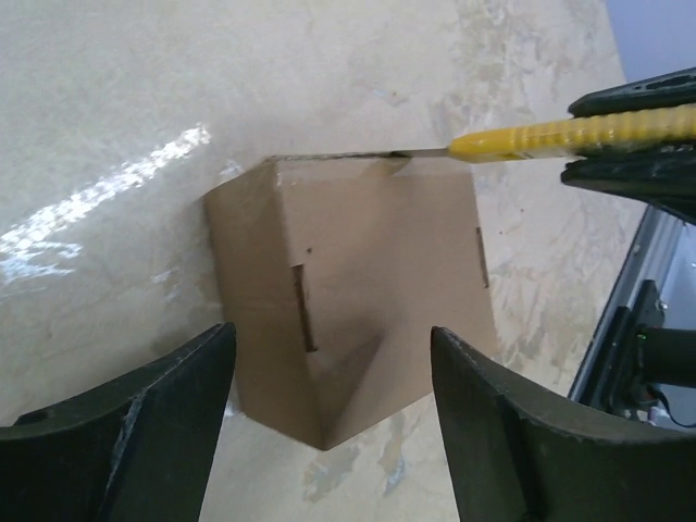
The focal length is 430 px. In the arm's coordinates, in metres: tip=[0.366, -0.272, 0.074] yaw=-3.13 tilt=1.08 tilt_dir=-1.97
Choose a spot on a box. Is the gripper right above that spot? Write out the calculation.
Box: at (346, 256)
Spot straight below the gripper: (330, 334)
Error right in the image: about 0.006 m
Error up in the image: about 0.028 m
Image right, in the arm's axes = (cos(yaw), sin(yaw)) = (cos(-3.13), sin(-3.13)) = (-1.000, -0.012)
Image up, in the arm's axes = (-sin(yaw), cos(yaw)) = (0.012, -1.000)
Move = error right * image right + error up * image up = 0.006 * (-1.000, -0.012) + 0.028 * (0.012, -1.000) = (-0.006, -0.028) m
New position = tip + move = (0.366, -0.272) + (-0.006, -0.028) = (0.360, -0.300) m
Length of the move = sqrt((-0.006)^2 + (-0.028)^2) = 0.029 m
Lined up (within 0.02 m)? 0.029 >= 0.02, so no
